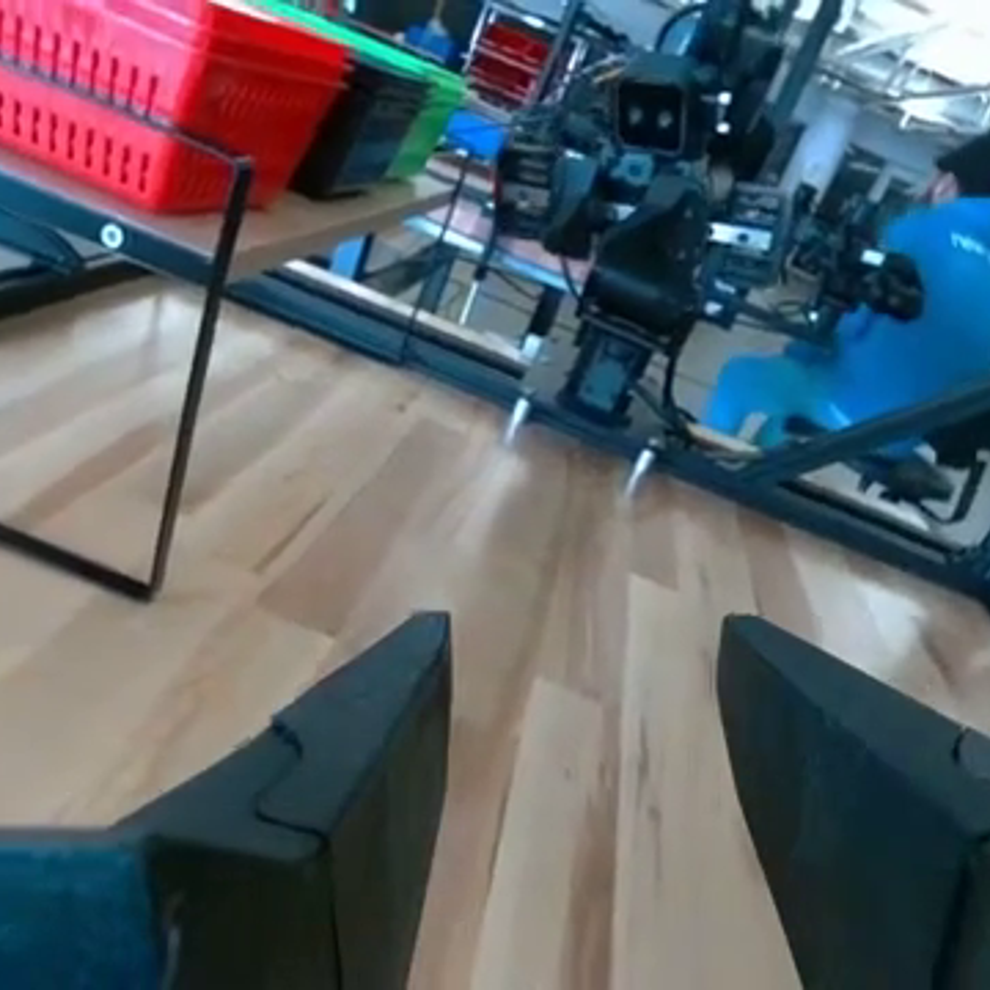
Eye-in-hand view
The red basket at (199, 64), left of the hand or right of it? left
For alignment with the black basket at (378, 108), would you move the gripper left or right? left
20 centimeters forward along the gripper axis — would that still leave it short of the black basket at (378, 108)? yes
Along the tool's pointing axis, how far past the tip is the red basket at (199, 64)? approx. 21.4 centimeters
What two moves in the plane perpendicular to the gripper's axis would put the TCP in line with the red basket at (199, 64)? left by 11.3 centimeters / up by 9.0 centimeters
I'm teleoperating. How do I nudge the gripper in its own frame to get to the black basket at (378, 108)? left by 8.1 centimeters / up by 8.9 centimeters / forward by 37.8 centimeters
